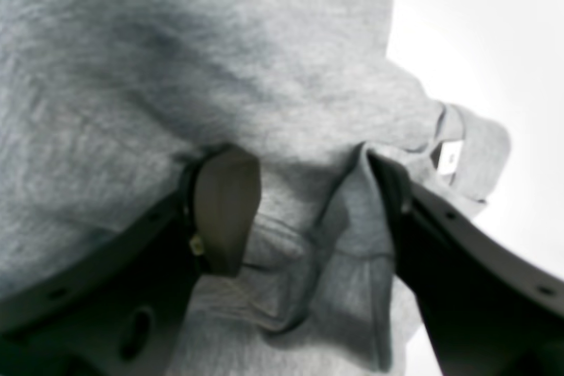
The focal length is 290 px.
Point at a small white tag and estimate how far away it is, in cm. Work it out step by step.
Pixel: (450, 152)
Opposite edges: (445, 174), (453, 141)
Span in the image = √((453 - 445)² + (174 - 141)²) = 34 px
Physical span ≈ 1.4 cm
Distance from the camera = focal length × physical span / span in the image = 290 × 1.4 / 34 = 11.9 cm
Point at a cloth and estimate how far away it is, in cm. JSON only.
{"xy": [120, 84], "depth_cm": 8.3}
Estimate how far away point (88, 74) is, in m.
0.080
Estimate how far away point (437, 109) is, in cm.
11.5
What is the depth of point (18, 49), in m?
0.073
